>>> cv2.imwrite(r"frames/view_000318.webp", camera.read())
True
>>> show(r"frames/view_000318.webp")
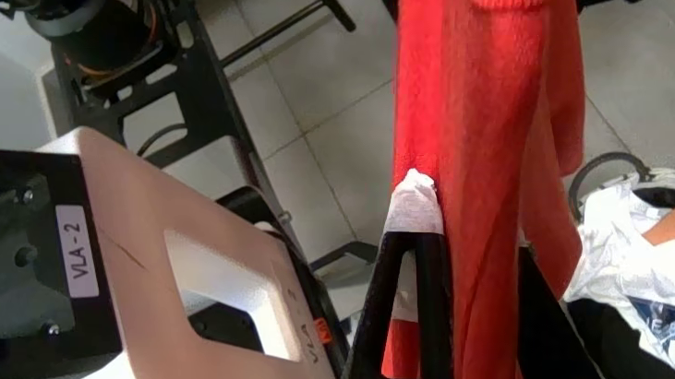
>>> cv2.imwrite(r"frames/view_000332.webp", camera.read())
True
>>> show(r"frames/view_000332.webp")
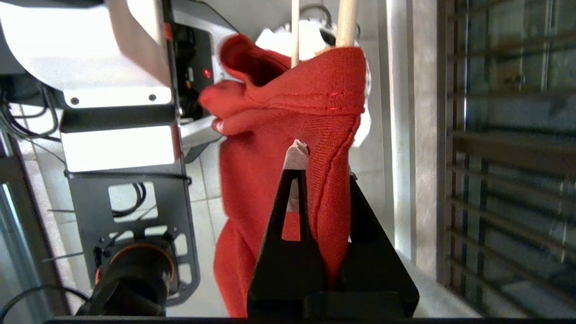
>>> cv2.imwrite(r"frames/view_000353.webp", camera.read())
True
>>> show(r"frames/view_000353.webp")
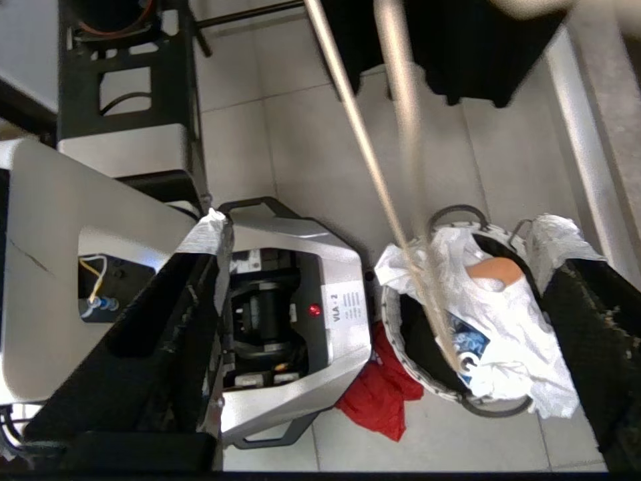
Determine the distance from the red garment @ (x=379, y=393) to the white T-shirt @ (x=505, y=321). 43.5 centimetres.
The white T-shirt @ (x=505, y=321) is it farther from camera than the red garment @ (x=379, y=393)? No.
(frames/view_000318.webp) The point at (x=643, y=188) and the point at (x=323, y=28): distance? 96.4 centimetres.
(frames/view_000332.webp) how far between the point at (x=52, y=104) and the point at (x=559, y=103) 103.4 centimetres.
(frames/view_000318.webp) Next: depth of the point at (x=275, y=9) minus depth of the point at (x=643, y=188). 78.6 centimetres.
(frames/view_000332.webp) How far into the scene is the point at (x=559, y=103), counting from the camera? 71.7 centimetres.
